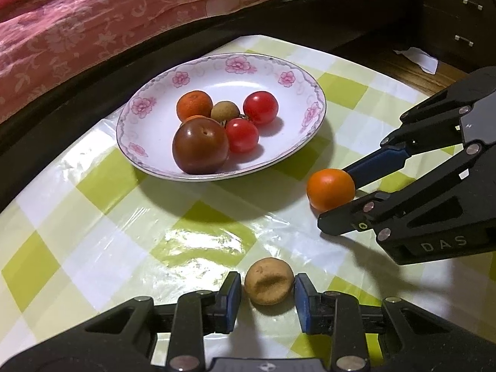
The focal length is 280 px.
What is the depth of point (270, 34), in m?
0.409
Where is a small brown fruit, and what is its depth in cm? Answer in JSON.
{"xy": [269, 281], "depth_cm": 14.6}
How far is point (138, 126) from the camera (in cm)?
23.2
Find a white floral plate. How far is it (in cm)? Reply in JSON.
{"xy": [227, 75], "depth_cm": 27.8}
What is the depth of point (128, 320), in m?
0.084
